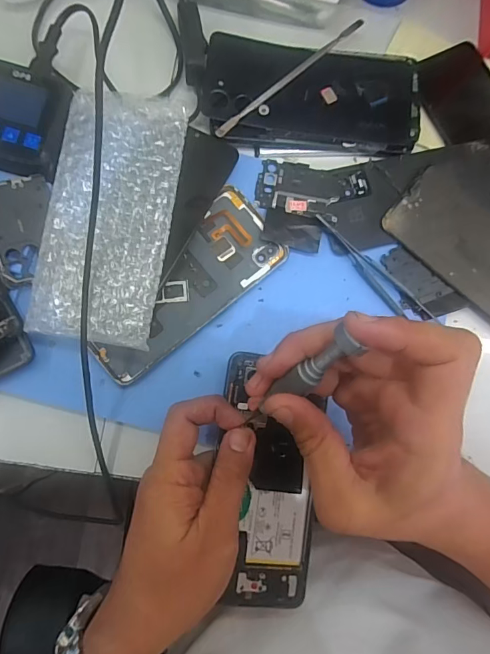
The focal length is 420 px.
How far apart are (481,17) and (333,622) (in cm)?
52.2

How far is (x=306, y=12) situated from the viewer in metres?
0.359

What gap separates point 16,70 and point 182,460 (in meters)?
0.292

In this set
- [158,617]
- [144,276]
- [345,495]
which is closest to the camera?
[345,495]

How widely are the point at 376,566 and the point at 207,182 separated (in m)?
0.332

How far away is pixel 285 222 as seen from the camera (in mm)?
321

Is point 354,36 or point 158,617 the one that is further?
point 354,36

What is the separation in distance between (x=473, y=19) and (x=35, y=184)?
16.23 inches

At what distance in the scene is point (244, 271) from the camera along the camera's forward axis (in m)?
0.318

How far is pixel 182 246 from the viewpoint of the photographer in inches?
11.78

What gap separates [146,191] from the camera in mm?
288

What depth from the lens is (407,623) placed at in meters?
0.290

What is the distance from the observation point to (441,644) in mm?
273

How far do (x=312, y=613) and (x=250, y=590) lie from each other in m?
0.061

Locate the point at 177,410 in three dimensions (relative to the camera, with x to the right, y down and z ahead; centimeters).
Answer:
(-4.1, 5.1, 25.6)

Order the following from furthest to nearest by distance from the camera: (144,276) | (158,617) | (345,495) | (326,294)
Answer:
(326,294) → (144,276) → (158,617) → (345,495)

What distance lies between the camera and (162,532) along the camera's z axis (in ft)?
0.760

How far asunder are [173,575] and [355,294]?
0.738 feet

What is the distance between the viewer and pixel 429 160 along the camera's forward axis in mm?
343

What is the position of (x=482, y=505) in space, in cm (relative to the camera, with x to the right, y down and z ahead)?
(13.2, 9.9, 23.4)

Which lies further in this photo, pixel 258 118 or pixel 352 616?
pixel 258 118

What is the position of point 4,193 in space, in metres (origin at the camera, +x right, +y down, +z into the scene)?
(-0.165, -0.092, 0.290)

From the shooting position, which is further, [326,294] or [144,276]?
[326,294]
